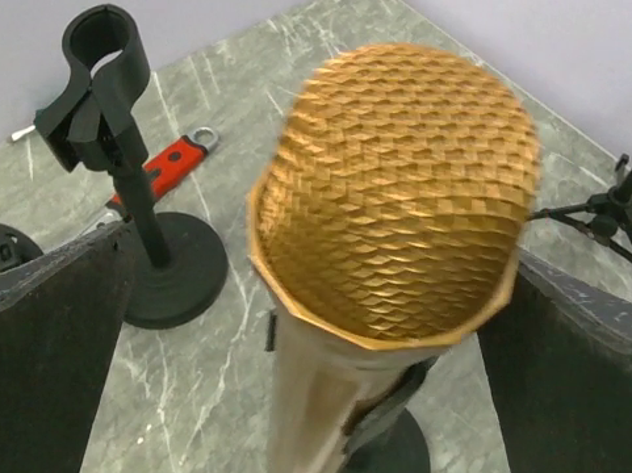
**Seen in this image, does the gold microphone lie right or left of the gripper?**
right

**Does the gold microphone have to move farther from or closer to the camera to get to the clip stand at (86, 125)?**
farther

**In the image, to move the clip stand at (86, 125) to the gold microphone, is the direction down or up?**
down

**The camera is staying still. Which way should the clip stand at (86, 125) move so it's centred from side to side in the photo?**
right

